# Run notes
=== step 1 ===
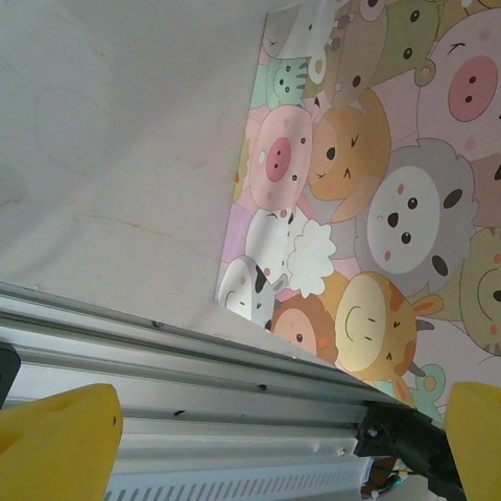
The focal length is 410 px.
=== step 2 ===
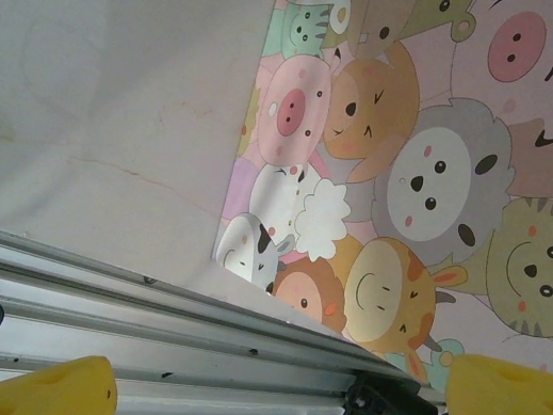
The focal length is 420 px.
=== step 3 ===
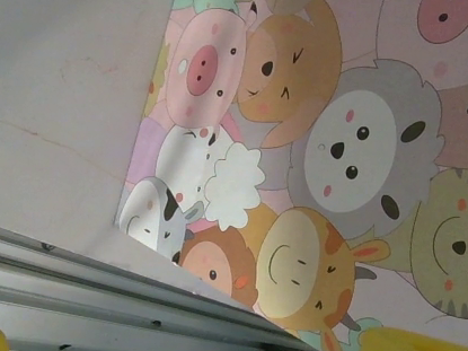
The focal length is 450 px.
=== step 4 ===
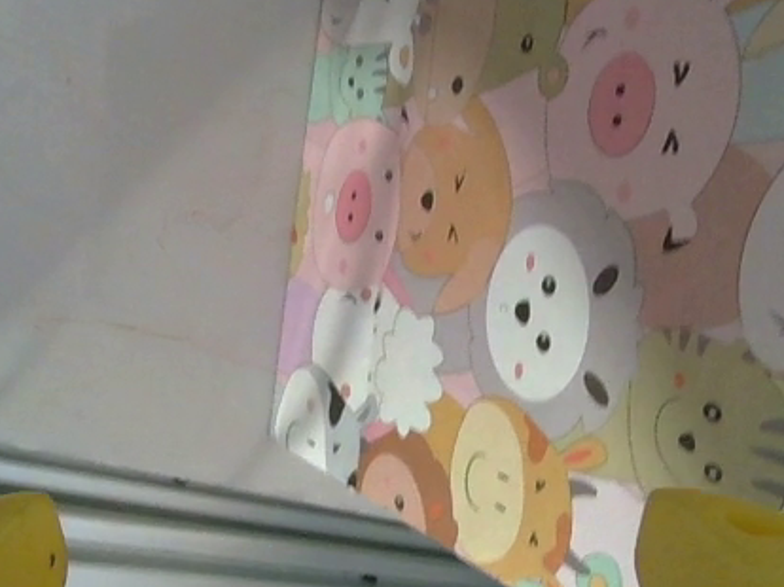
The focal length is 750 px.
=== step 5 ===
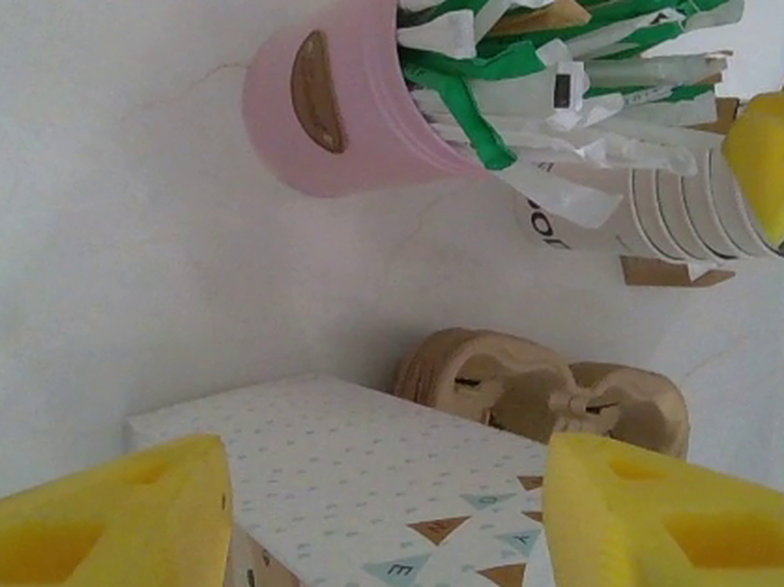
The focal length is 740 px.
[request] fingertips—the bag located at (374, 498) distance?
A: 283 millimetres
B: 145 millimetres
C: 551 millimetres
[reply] B
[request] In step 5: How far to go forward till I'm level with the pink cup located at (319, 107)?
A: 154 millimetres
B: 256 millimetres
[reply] B
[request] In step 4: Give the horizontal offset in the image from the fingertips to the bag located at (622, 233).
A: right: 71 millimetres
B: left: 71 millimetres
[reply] A
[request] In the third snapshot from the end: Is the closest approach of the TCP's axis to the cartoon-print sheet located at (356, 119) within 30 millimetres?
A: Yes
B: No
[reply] B
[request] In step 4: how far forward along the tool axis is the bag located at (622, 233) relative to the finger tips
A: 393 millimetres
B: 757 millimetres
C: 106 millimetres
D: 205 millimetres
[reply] C
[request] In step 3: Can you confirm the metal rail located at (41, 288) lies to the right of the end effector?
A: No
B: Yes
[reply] A
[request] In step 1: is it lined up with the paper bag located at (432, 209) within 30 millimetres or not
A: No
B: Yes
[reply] A
